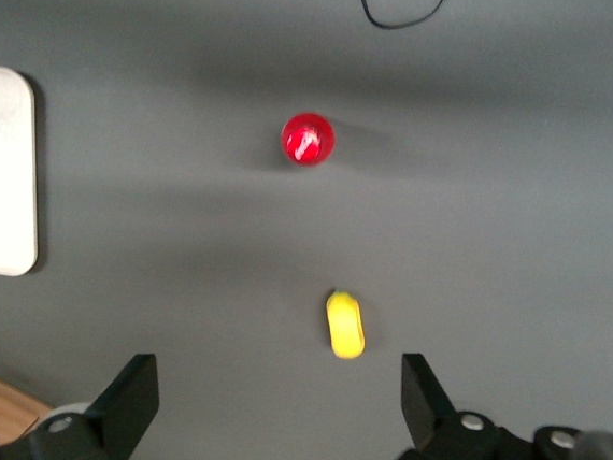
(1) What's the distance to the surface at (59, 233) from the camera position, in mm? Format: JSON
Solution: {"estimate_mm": 539}
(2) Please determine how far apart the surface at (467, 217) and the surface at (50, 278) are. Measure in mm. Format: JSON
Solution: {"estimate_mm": 556}
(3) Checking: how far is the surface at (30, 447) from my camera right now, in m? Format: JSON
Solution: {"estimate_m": 0.090}
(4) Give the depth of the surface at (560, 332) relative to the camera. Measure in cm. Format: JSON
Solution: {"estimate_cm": 55.5}
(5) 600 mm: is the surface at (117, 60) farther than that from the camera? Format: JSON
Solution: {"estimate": false}
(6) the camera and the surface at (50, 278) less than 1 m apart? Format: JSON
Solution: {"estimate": true}
